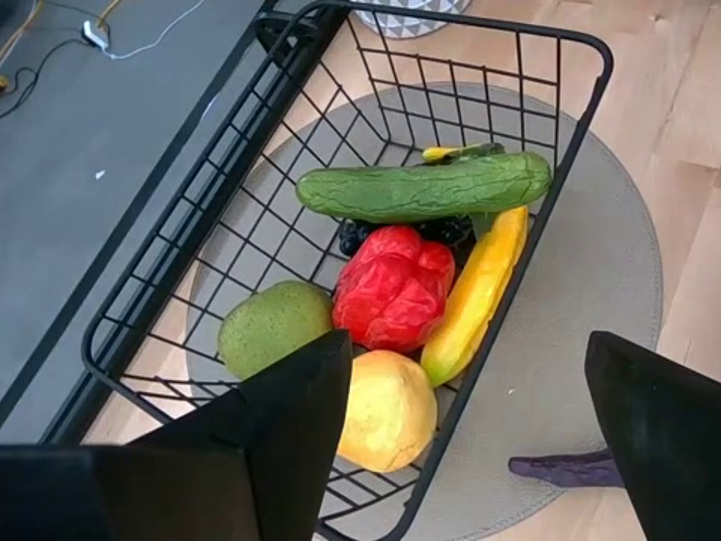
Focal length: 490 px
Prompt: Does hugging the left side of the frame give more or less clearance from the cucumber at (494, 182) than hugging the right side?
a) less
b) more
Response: b) more

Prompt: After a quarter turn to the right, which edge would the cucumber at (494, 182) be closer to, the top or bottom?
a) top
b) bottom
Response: b) bottom

